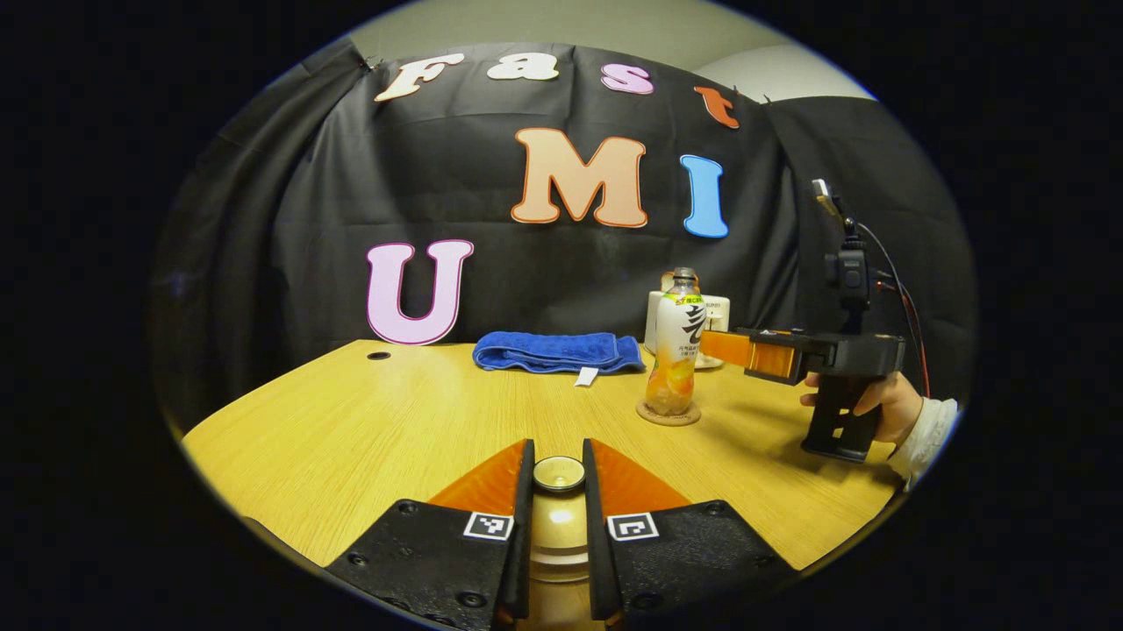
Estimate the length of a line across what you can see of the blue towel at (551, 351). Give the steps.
Real span ≈ 32.5 cm
Endpoints: (474, 351), (639, 353)
Span in pixels = sqrt((639 - 474)^2 + (353 - 351)^2) = 165 px
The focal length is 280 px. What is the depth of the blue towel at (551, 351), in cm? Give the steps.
Depth = focal length * real span / span in pixels = 280 * 32.5 / 165 = 55.2 cm
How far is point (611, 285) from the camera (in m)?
0.68
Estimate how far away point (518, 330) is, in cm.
67.9
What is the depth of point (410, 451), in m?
0.21
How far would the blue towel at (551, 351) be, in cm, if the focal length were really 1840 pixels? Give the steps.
Depth = focal length * real span / span in pixels = 1840 * 32.5 / 165 = 362.4 cm
